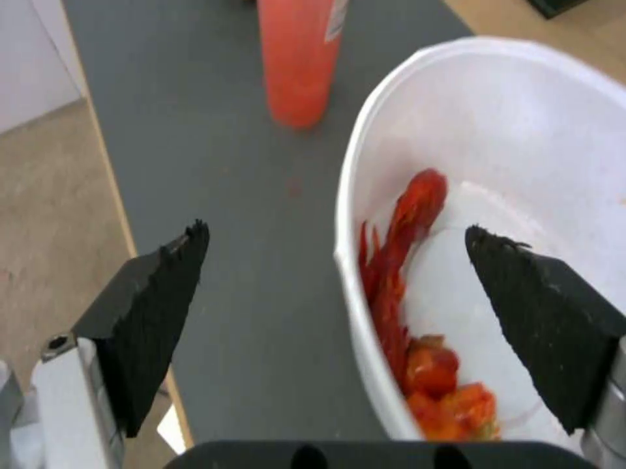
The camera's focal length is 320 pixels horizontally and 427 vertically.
Q: distance between point (x=75, y=113) and point (x=487, y=197)? (in mm) Number only. 1396
Which has the larger depth value, point (x=75, y=113) or point (x=185, y=411)? point (x=75, y=113)
Distance of point (x=20, y=32) from the lens? (in mm) Number only. 989
Identify the one closer to the camera: point (x=603, y=440) or point (x=473, y=376). point (x=603, y=440)
Depth to point (x=487, y=197), please. (in mm) Number only. 270
Straight-line distance, point (x=185, y=411) to point (x=214, y=72)? (in mm) Number only. 228
